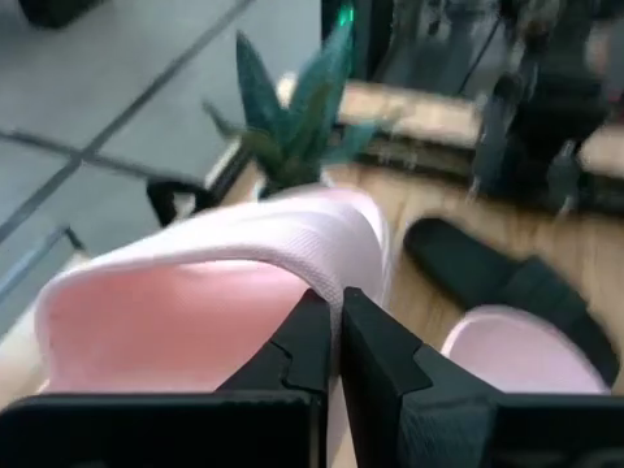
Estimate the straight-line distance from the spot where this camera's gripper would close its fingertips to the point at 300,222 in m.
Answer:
0.029

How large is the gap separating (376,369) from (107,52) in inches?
126.12

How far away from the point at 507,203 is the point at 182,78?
2.324 metres

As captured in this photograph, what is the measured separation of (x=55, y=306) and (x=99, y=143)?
2269mm

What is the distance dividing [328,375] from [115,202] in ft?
6.464

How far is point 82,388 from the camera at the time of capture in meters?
0.138

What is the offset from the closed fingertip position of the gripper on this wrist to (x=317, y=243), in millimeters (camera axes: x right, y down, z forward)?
(-6, -17, 4)

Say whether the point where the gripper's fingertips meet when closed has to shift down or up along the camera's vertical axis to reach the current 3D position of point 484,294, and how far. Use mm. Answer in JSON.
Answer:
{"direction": "down", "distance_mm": 42}

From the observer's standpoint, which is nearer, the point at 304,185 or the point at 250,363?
the point at 250,363

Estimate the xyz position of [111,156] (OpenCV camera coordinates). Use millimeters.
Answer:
(-984, -379, 2036)

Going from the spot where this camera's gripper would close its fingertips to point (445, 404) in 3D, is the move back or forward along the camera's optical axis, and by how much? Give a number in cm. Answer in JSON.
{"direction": "back", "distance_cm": 6.2}

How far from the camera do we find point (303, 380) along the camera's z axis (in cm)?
6.1

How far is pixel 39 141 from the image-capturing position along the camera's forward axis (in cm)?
215.0

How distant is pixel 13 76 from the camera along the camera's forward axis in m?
2.589

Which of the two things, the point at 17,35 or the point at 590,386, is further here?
the point at 17,35

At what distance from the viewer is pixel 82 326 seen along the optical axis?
13.7cm

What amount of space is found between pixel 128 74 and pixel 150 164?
905mm

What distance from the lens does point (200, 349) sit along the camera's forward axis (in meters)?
0.143

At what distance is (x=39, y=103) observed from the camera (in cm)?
237.2

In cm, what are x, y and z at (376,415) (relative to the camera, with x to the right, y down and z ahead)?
(1.1, 3.0, 7.0)

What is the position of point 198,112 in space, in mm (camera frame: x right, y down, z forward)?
(-607, -647, 2233)

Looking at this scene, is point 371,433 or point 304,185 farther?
point 304,185

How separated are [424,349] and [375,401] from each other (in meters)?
0.012

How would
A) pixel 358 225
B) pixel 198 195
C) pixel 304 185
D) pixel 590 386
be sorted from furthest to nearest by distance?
pixel 198 195
pixel 304 185
pixel 590 386
pixel 358 225

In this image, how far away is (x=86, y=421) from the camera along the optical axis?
34mm

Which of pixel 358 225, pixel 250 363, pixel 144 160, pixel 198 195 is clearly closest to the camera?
pixel 250 363

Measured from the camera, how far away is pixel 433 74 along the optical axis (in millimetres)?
1956
